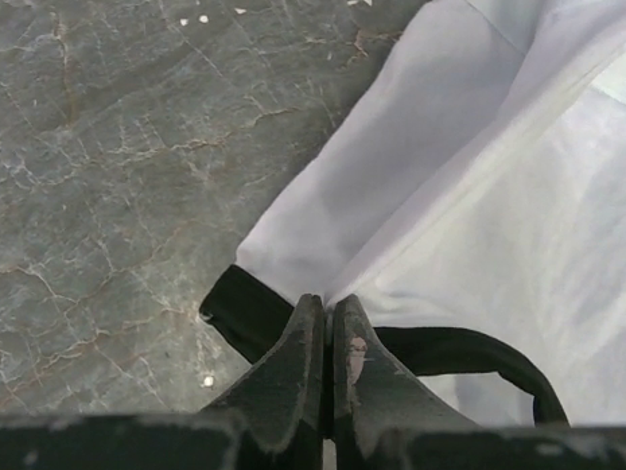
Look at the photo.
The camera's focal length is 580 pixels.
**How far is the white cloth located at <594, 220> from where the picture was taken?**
8.2 inches

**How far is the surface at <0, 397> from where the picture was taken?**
8.4 inches

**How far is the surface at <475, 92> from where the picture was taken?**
8.2 inches

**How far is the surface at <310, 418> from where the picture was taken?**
3.0 inches

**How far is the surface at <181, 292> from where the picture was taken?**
8.4 inches

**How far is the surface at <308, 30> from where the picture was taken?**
8.4 inches

